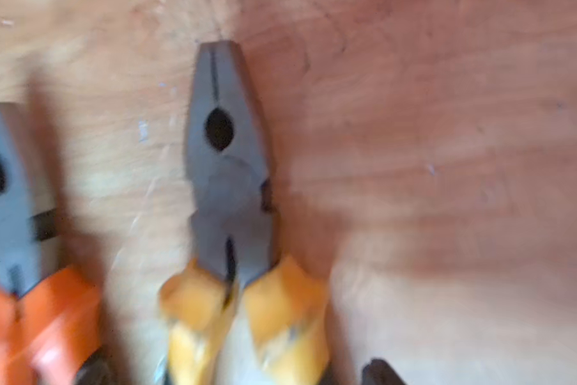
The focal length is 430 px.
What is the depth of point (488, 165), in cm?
10.8
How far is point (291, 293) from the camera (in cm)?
10.9
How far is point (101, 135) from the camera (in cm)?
14.4
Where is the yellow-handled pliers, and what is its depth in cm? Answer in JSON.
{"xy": [235, 266], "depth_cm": 11.5}
